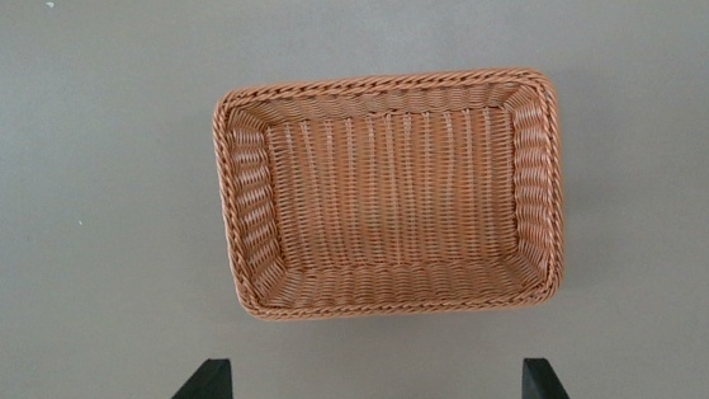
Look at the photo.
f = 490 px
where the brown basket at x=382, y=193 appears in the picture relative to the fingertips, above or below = above
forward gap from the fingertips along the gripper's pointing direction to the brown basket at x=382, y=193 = 15.4 inches
